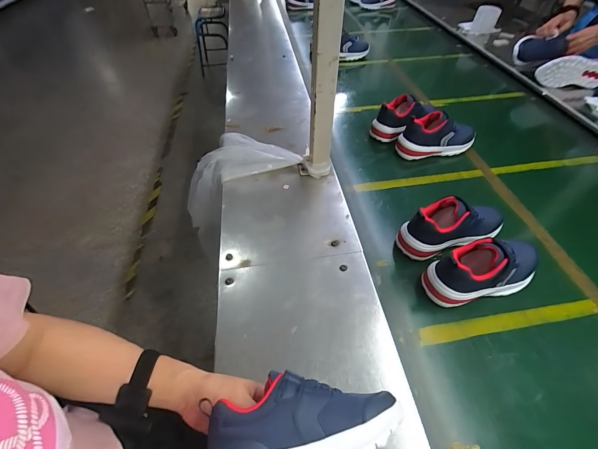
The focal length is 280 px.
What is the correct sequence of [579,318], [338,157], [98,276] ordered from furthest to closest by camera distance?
1. [98,276]
2. [338,157]
3. [579,318]

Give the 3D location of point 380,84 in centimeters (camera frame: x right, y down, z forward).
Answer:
(36.3, -62.0, 124.0)

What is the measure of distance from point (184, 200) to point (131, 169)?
0.670 metres

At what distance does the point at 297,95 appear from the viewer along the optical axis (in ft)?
2.979

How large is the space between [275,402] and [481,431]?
0.988 feet

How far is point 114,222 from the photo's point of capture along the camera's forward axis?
1.486 m

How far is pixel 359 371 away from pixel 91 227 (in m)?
1.657

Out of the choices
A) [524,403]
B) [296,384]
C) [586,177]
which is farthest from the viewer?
[586,177]

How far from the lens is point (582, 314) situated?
0.477 m

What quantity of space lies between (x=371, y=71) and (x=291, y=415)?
129.5 cm

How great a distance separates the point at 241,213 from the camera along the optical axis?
23.93 inches

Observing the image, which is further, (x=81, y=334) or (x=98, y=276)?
(x=98, y=276)

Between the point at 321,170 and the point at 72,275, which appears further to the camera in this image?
the point at 72,275

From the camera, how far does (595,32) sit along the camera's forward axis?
0.990 m

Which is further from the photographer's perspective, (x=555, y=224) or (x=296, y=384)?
(x=555, y=224)

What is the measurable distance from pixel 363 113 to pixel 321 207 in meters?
0.463

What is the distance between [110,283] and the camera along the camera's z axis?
4.200 ft

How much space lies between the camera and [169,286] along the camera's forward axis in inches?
49.80

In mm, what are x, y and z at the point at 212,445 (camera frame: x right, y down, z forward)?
(-82, 210, 265)

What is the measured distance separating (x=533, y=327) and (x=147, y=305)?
4.218 feet

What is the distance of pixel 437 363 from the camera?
428 mm

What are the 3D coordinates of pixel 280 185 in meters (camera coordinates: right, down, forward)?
(-0.044, -0.093, 0.659)

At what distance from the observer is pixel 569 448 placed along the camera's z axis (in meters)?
0.364
